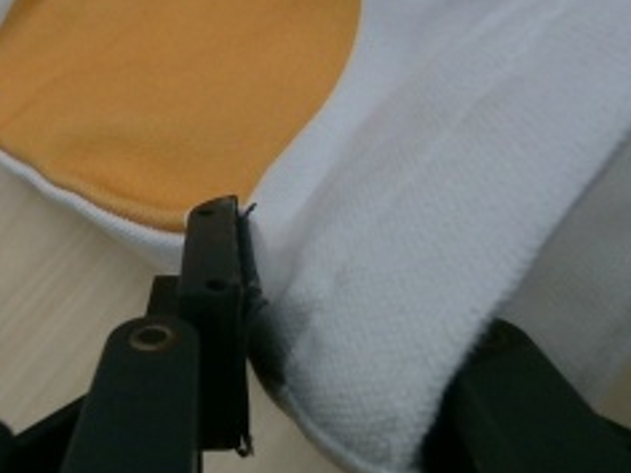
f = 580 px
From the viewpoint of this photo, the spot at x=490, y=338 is 0.077 m away.
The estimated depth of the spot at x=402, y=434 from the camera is 0.072 m.
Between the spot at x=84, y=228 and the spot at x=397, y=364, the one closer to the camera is the spot at x=397, y=364.
